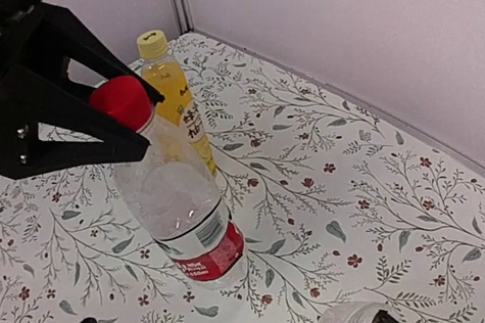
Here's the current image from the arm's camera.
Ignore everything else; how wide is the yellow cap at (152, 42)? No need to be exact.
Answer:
I'd estimate 3 cm.
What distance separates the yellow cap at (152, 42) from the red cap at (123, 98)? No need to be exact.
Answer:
Around 18 cm.
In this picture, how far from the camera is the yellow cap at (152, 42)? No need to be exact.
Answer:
It's 33 cm away.
